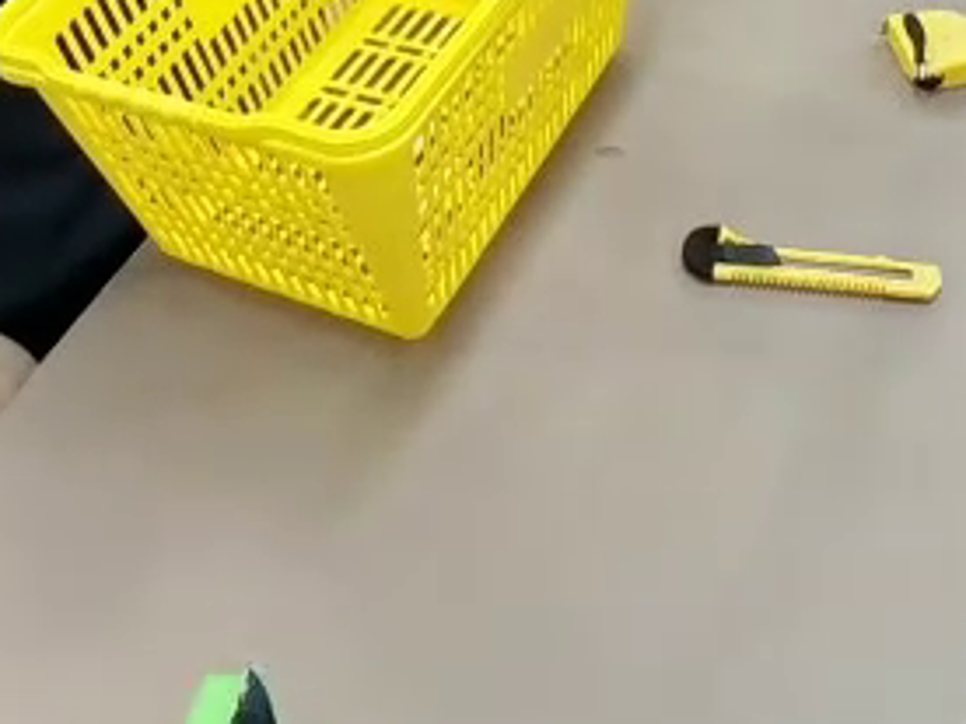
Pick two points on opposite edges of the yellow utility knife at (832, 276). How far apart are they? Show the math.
True size ≈ 14.4 cm
Endpoints: (683, 248), (937, 296)
Apparent size = sqrt((937 - 683)^2 + (296 - 248)^2) = 258 px
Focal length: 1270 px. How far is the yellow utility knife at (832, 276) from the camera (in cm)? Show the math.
Distance = focal length * true size / apparent size = 1270 * 14.4 / 258 = 70.9 cm
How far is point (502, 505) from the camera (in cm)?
62.2
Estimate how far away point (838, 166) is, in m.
0.75
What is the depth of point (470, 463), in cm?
64.0
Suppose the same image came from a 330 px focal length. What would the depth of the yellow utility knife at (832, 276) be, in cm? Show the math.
Distance = focal length * true size / apparent size = 330 * 14.4 / 258 = 18.4 cm
